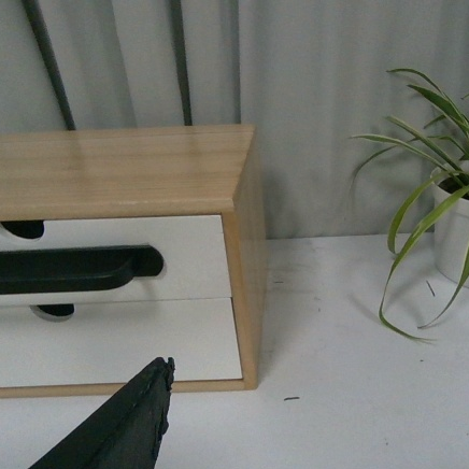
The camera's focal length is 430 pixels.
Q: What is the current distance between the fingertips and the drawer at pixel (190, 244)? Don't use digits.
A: Twenty-six centimetres.
